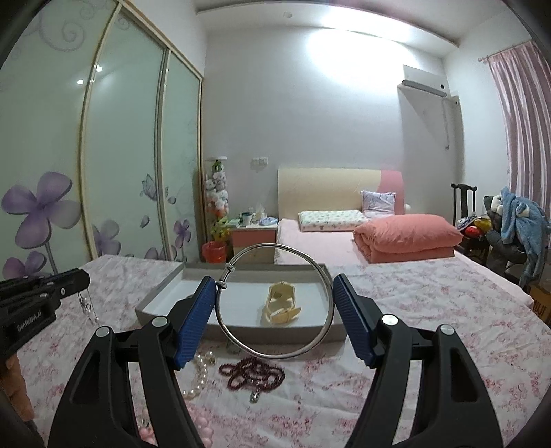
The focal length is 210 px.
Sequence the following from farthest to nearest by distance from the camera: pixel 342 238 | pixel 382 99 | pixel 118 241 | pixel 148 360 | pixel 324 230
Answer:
pixel 382 99 > pixel 324 230 > pixel 342 238 > pixel 118 241 > pixel 148 360

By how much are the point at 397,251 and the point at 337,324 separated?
3.468ft

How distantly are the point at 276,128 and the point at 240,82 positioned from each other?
756 mm

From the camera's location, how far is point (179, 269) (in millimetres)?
444

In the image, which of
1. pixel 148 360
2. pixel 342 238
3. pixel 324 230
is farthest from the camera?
pixel 324 230

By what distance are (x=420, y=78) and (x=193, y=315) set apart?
3182mm

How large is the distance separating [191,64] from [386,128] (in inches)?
92.09

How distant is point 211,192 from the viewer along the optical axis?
7.098ft

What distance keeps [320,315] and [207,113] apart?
2.521 metres

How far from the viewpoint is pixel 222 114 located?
2186 millimetres

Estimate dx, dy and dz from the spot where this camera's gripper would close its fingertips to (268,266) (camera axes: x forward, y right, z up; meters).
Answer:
(0.327, -0.016, -0.055)

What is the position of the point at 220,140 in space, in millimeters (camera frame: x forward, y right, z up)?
(2250, -629, 950)

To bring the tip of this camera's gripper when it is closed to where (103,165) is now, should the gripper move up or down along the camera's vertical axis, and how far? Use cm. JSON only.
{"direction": "up", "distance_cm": 36.7}

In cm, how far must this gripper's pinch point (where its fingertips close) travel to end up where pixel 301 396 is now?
15.8

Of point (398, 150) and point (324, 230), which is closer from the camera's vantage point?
point (324, 230)

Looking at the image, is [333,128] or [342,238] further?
[333,128]

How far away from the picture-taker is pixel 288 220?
7.376 feet

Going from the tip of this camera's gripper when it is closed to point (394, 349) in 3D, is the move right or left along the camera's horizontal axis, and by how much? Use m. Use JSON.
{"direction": "right", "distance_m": 0.038}

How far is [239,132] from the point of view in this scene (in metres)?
2.224

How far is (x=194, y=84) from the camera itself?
1.911 meters

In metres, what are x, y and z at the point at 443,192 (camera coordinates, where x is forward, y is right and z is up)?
(2.185, 2.266, 0.429)

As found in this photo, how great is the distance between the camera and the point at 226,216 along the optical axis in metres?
2.276

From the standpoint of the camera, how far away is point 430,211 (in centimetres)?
224.5

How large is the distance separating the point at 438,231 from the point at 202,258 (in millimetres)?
2302

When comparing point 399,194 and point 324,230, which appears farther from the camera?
point 399,194

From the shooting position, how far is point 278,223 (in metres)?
2.186

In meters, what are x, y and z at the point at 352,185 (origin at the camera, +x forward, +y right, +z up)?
(2.196, 0.842, 0.415)
